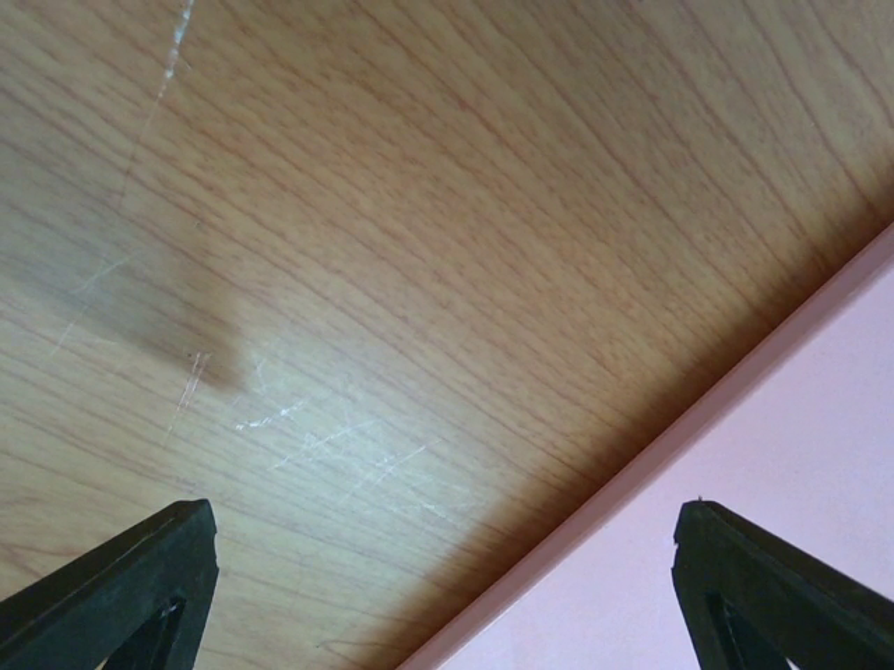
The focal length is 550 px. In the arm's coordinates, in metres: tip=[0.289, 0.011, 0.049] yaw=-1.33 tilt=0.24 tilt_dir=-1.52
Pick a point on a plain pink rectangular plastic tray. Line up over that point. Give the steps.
Plain pink rectangular plastic tray: pixel (787, 443)
Where the gripper would land: (408, 415)
Error right in the image ≈ 0.112 m
Error up in the image ≈ -0.026 m
Image right, in the arm's axes = (cos(yaw), sin(yaw)) = (cos(-1.33), sin(-1.33)) = (0.238, -0.971)
Image up, in the arm's axes = (-sin(yaw), cos(yaw)) = (0.971, 0.238)
Move = error right × image right + error up × image up = 0.112 × (0.238, -0.971) + (-0.026) × (0.971, 0.238) = (0.001, -0.115) m
Target = tip + move = (0.289, 0.011) + (0.001, -0.115) = (0.290, -0.104) m
Distance to move = √(0.001² + (-0.115)²) = 0.115 m
Already lined up (within 0.02 m)? 0.115 ≥ 0.02, so no
